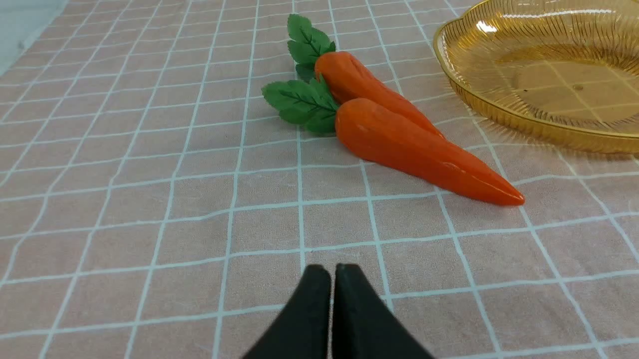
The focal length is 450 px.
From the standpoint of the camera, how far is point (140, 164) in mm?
360

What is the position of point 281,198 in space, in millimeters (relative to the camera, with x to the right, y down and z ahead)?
(-28, 9, 320)

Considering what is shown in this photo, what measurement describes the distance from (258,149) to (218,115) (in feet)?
0.223

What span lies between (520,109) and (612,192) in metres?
0.104

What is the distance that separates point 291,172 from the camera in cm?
34.1

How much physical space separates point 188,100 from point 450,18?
31.1cm

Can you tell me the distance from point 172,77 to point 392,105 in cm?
24.3

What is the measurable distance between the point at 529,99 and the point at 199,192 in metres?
0.279

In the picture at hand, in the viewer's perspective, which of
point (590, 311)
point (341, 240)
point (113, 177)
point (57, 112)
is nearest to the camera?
point (590, 311)

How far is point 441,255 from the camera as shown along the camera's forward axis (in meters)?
0.272

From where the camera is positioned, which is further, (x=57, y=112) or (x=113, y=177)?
(x=57, y=112)

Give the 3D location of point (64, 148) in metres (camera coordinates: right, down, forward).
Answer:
(-0.217, -0.031, 0.383)

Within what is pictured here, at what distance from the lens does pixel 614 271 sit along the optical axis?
0.253 metres

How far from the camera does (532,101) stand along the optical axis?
0.378m

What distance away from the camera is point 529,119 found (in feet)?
1.049

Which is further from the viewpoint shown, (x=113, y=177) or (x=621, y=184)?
(x=113, y=177)

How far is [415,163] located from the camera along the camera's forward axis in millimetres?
313

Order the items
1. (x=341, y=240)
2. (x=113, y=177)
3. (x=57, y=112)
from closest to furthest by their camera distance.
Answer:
(x=341, y=240) → (x=113, y=177) → (x=57, y=112)

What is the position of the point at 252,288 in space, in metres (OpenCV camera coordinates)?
(-0.041, 0.061, 0.266)

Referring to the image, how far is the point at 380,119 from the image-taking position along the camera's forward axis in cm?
32.0

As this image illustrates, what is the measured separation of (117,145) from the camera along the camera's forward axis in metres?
0.382

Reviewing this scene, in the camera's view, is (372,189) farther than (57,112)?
No

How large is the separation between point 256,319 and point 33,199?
8.24 inches
